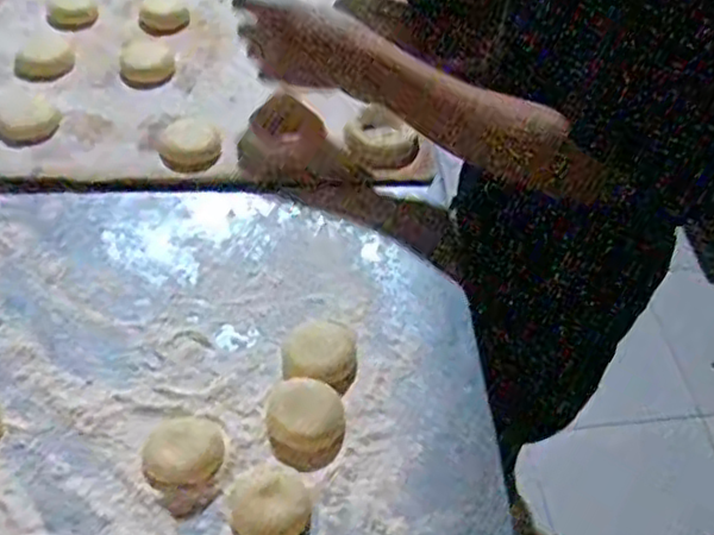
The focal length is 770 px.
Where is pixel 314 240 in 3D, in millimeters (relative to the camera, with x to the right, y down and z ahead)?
(-37, -24, 688)

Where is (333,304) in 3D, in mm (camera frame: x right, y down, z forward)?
(-19, 31, 647)

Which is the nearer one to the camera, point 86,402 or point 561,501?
point 86,402

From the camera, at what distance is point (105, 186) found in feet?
2.387

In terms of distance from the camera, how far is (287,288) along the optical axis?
2.153 ft

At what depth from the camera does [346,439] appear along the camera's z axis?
1.864ft

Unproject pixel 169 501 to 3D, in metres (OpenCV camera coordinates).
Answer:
(-0.128, 0.160, 0.534)

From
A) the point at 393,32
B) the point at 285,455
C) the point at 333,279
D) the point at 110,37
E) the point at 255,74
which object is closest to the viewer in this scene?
the point at 285,455

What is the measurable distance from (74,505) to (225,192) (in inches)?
12.04

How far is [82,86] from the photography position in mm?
814

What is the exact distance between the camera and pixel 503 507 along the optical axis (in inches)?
21.41

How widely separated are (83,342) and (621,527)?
0.591 metres

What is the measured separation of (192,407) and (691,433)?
509 mm

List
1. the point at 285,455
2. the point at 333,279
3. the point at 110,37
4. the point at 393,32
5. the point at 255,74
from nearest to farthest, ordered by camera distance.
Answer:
the point at 285,455, the point at 333,279, the point at 255,74, the point at 110,37, the point at 393,32

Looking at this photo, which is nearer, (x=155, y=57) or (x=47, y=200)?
(x=47, y=200)

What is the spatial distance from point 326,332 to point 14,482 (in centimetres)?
24.6

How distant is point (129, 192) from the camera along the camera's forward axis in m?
0.723

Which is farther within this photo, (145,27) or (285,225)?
(145,27)

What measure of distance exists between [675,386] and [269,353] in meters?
0.425

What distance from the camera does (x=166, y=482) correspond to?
21.20 inches

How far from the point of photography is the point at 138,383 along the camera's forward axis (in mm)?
593

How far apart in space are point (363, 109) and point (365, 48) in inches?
2.47

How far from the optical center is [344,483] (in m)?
0.551
